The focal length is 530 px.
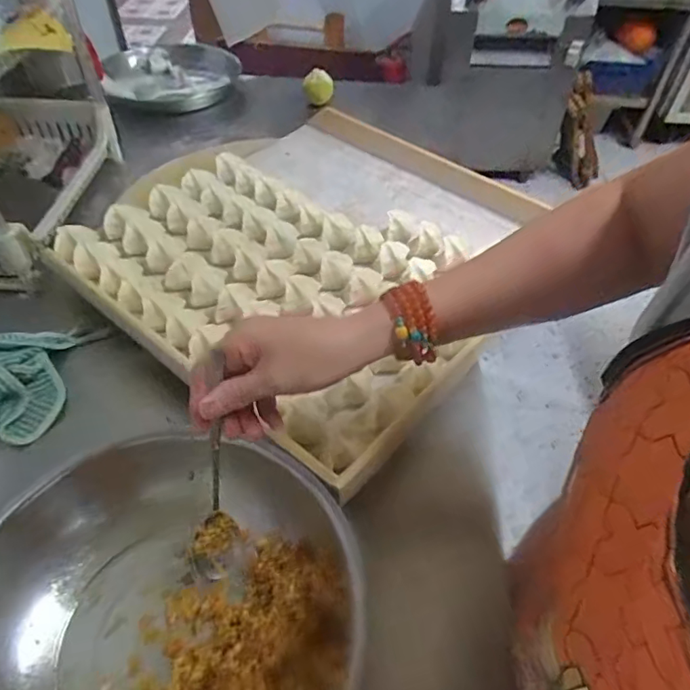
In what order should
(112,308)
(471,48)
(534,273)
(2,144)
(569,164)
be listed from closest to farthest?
(534,273) < (112,308) < (2,144) < (471,48) < (569,164)

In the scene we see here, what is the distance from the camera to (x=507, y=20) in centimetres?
194.5

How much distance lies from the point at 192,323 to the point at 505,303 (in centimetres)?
33.8

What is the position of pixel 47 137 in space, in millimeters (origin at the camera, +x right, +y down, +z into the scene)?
(-490, -340, 864)

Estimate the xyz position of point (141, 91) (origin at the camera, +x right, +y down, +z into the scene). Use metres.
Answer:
(-0.411, -0.514, 1.064)

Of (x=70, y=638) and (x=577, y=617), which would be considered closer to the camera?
(x=577, y=617)

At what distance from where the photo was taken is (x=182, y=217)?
68.4cm

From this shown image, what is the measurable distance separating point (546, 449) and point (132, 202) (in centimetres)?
123.6

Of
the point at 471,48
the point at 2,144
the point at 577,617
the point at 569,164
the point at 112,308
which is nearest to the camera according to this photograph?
the point at 577,617

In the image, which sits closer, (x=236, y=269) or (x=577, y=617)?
(x=577, y=617)

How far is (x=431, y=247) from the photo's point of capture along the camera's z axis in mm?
660

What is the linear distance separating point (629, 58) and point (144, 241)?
101.00 inches

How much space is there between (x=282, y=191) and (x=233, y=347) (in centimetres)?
42.5

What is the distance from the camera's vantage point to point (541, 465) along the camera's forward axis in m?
1.46

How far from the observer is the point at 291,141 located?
2.876ft

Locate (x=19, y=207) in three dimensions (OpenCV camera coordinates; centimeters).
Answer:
(-51.8, -21.8, 83.6)

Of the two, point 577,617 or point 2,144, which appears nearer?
point 577,617

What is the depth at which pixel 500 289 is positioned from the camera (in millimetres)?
354

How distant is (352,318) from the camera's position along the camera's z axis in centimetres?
36.6

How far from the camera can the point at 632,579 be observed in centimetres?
21.6

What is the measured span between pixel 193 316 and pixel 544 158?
2257mm

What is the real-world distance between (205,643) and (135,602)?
0.07 metres

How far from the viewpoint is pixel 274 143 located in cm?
88.9
